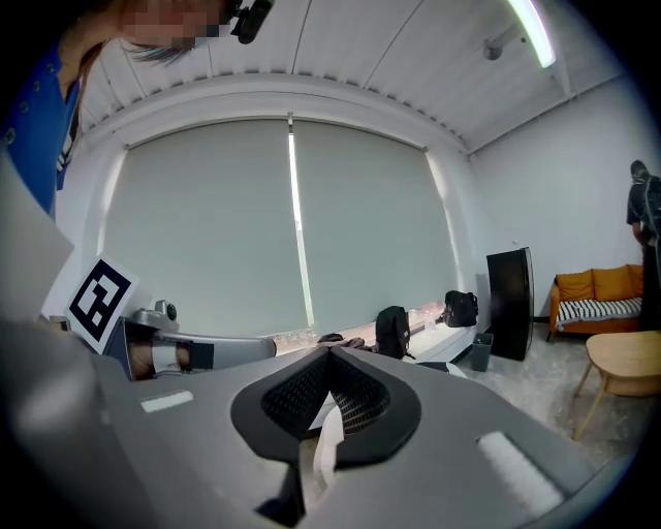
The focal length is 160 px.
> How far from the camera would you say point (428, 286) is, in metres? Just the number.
1.388
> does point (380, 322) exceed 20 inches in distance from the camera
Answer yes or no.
yes
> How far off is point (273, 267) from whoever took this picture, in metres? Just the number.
0.981
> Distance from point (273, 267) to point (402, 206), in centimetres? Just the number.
127.4
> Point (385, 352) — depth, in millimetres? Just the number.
975
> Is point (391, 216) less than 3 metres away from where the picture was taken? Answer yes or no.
yes
